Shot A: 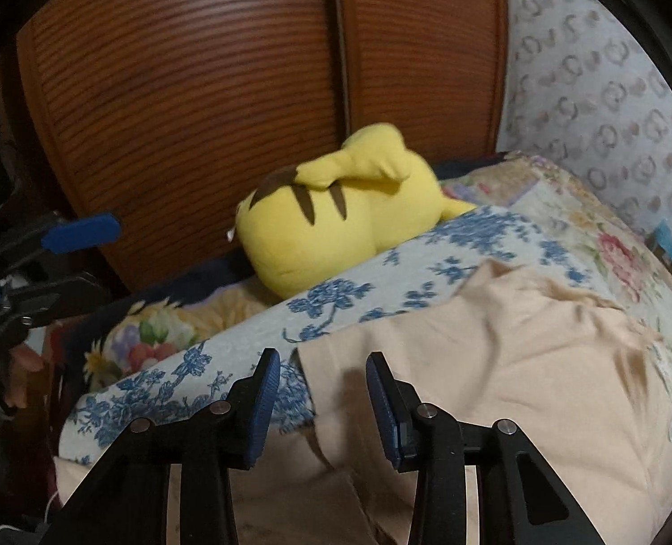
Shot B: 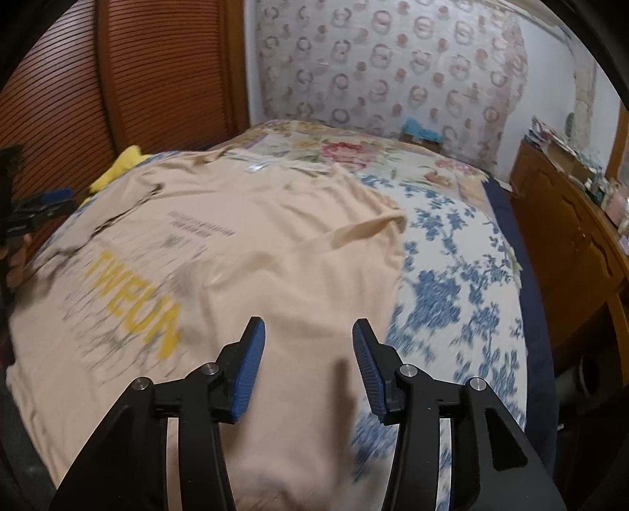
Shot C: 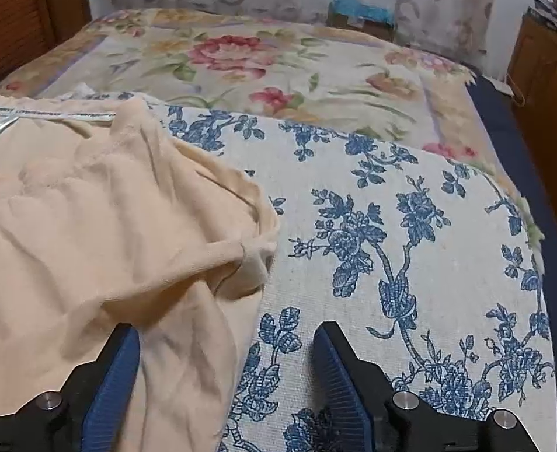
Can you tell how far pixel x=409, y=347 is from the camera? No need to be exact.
13 centimetres
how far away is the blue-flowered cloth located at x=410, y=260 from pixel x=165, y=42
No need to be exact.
111 centimetres
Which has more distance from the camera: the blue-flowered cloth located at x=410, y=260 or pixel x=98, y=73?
Pixel x=98, y=73
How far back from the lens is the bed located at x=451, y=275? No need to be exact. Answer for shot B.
20 centimetres
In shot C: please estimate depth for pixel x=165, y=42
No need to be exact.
99 centimetres
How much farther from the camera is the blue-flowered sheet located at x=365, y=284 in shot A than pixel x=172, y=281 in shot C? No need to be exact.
8 centimetres
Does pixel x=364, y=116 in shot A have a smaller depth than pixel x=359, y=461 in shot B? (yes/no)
No
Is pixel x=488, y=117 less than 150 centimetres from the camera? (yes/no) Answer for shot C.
Yes
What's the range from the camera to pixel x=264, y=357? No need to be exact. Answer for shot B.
15 centimetres
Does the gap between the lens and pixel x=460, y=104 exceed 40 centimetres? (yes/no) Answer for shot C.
Yes
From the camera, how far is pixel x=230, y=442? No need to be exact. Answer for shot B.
11 centimetres
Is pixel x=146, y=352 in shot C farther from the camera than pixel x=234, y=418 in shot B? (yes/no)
Yes
